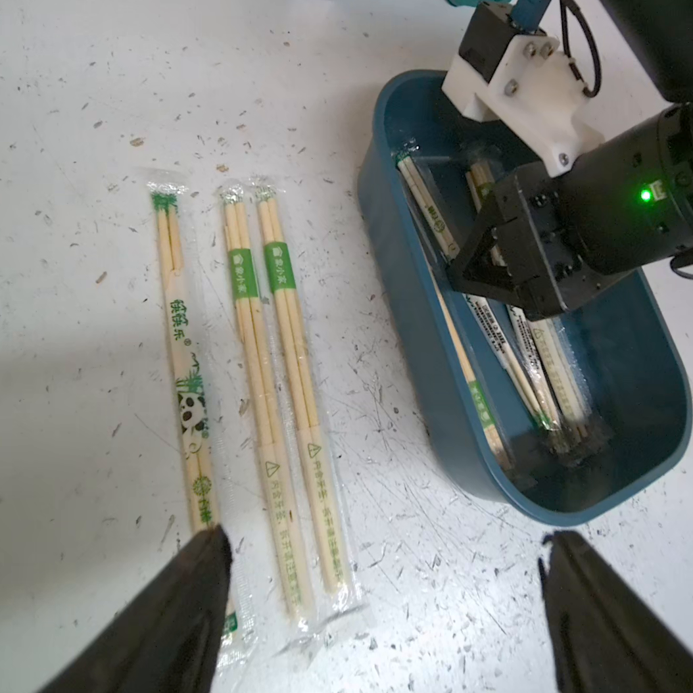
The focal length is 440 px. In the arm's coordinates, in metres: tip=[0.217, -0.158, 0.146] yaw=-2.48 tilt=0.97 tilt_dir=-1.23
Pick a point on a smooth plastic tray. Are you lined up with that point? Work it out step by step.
Smooth plastic tray: at (617, 331)
Spot straight below the gripper: (271, 535)
Error right in the image ≈ 0.211 m
Error up in the image ≈ 0.113 m
Image right, in the arm's axes = (cos(yaw), sin(yaw)) = (cos(-2.48), sin(-2.48)) = (-0.789, -0.614)
Image up, in the arm's axes = (-sin(yaw), cos(yaw)) = (0.614, -0.789)
Move = error right × image right + error up × image up = 0.211 × (-0.789, -0.614) + 0.113 × (0.614, -0.789) = (-0.097, -0.219) m
Goal = tip + move = (0.217, -0.158) + (-0.097, -0.219) = (0.120, -0.377) m
Length of the move = √((-0.097)² + (-0.219)²) = 0.240 m
Lined up (within 0.02 m)? 0.240 ≥ 0.02, so no
